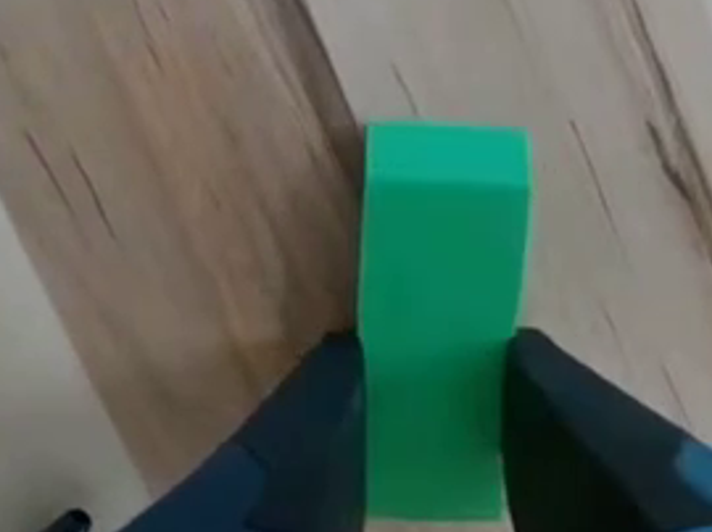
- the green eraser overall length: 46 mm
- measured depth of the green eraser: 93 mm
- width across the green eraser: 17 mm
